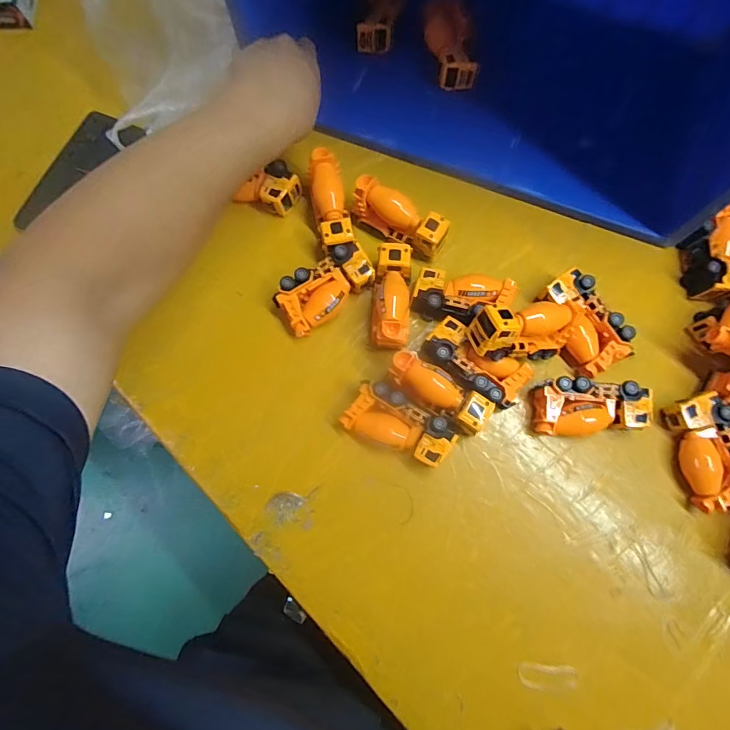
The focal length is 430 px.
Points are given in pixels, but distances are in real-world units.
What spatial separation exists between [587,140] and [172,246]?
47.4 centimetres

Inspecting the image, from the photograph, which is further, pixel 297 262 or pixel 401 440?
pixel 297 262

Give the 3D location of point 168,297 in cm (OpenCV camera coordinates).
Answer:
(-21.1, -7.3, 46.4)

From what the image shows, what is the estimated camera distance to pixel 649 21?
50.1 cm

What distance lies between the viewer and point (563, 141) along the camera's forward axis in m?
0.496

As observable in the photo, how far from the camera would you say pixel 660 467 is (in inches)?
16.38

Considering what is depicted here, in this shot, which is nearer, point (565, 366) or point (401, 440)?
point (401, 440)

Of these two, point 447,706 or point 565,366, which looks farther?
point 565,366

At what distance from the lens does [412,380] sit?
38.9 centimetres

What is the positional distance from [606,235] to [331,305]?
12.69 inches

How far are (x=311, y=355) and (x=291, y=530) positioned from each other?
172 mm

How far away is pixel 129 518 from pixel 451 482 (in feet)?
3.232

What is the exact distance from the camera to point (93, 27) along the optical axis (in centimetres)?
46.2

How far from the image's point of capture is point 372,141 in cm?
49.9

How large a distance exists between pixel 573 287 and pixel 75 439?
1.398 feet

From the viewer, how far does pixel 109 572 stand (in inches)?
40.82

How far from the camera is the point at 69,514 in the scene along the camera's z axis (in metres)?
0.231

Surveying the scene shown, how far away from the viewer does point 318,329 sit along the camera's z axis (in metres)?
0.452

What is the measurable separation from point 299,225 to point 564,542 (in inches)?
16.89

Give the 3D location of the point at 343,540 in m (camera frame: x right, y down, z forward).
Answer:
(-0.020, 0.166, 0.405)

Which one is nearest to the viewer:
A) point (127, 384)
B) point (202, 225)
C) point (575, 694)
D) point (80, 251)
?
point (80, 251)

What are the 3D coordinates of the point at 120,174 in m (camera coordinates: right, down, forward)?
(-0.162, -0.126, 0.287)

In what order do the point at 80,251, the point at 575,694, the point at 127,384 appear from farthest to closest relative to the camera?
1. the point at 127,384
2. the point at 575,694
3. the point at 80,251
